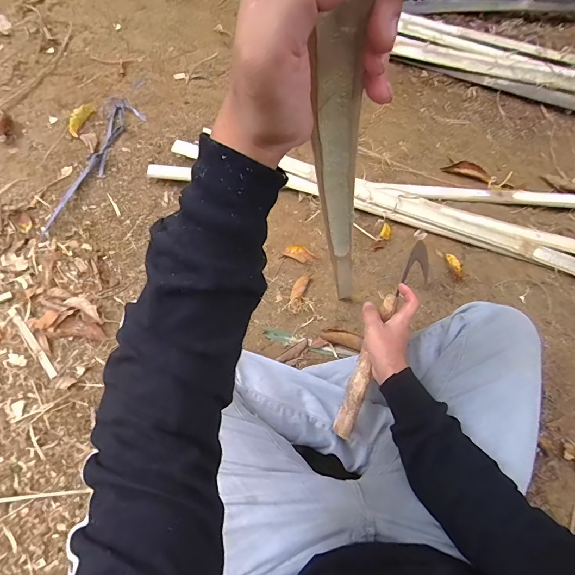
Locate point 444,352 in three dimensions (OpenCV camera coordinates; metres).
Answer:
(0.225, 0.094, 0.529)

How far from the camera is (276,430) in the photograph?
0.524 m

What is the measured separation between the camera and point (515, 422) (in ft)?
1.575

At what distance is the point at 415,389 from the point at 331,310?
0.286 meters

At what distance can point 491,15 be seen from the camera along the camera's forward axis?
999mm

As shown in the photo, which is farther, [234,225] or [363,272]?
[363,272]

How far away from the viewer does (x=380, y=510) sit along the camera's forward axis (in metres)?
0.431

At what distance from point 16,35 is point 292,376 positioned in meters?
1.267

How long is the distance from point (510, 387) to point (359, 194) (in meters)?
0.461

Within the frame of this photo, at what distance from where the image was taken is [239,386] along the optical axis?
0.502m

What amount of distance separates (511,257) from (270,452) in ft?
1.922

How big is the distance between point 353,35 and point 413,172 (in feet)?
2.323

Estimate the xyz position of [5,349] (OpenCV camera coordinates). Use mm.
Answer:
(-535, 118, 696)

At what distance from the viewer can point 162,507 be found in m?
0.208

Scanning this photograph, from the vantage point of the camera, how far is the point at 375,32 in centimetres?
17.3

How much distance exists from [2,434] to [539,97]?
52.38 inches

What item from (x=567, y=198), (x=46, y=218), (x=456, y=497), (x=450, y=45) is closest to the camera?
(x=456, y=497)

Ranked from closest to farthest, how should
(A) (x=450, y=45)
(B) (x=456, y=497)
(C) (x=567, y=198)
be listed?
(B) (x=456, y=497)
(C) (x=567, y=198)
(A) (x=450, y=45)

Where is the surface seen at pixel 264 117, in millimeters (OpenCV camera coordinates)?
(-11, -80, 174)

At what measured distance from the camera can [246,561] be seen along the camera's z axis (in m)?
0.428

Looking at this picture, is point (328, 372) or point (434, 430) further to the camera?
point (328, 372)

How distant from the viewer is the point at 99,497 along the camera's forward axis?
0.222 metres

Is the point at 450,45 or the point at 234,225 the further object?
the point at 450,45
